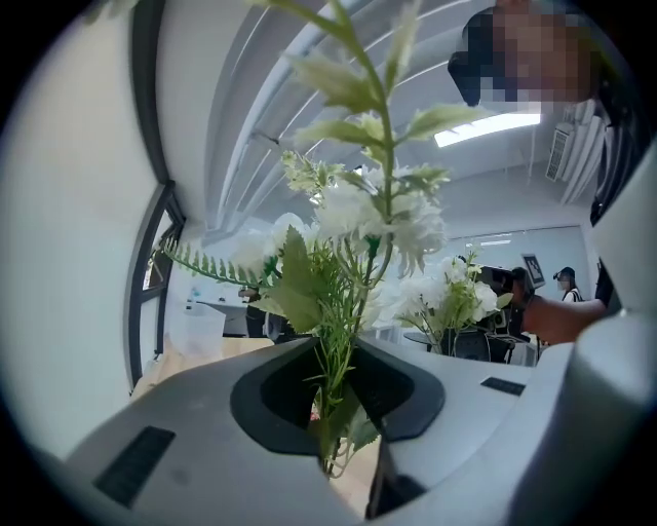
[request] How far off is the spot at pixel (299,149) from whoever took this picture, in metres? Format: JSON
[reply] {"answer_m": 0.79}
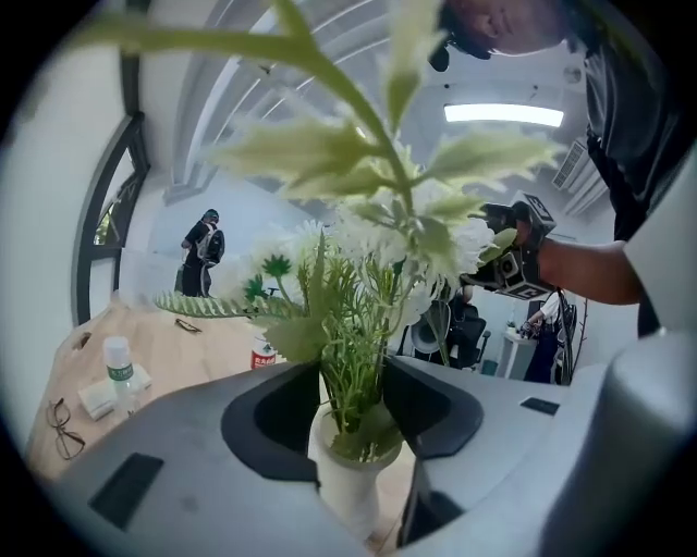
[request] How far off is the spot at pixel (240,225) from whoever took this picture, in metres? Format: JSON
[reply] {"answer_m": 2.44}
